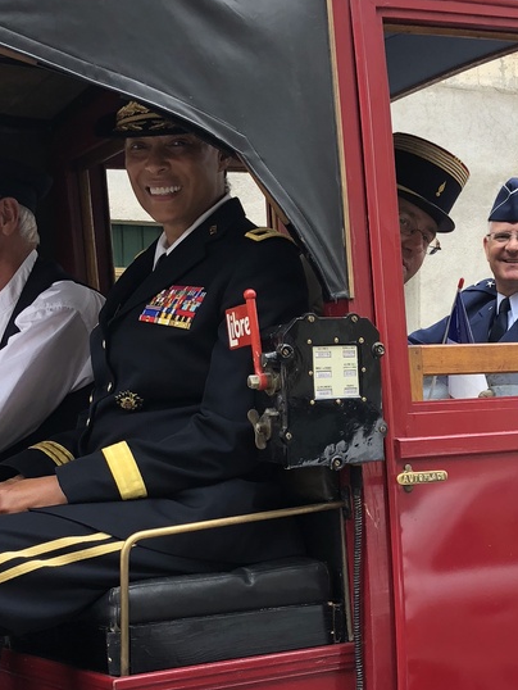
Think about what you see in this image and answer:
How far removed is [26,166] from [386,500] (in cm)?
174

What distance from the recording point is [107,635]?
7.86ft

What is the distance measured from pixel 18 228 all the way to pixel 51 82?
0.49 metres

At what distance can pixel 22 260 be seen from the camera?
138 inches

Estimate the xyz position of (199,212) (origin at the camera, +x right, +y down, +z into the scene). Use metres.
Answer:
(-0.12, -0.27, 3.03)

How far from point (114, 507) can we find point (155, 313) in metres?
0.47

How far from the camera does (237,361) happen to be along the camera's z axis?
2.66 metres

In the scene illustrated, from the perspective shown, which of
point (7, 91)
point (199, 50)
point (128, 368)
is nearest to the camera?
point (199, 50)

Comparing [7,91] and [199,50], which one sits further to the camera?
[7,91]

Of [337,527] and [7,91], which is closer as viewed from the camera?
[337,527]

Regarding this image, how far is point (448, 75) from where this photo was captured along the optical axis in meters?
3.25

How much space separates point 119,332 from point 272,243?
0.42 m

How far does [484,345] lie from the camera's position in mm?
2727

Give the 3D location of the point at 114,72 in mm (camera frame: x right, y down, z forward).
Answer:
(-229, -433, 2361)

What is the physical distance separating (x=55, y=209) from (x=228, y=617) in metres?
1.93

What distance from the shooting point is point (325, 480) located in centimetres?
261

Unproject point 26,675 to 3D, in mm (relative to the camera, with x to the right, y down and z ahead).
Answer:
(-438, 619, 2640)

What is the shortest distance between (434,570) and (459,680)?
22 centimetres

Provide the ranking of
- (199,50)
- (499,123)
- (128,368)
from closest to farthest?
(199,50), (128,368), (499,123)

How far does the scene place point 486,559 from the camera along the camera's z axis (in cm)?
264

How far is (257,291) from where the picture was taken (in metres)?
2.75

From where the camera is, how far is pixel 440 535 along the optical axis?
259 cm
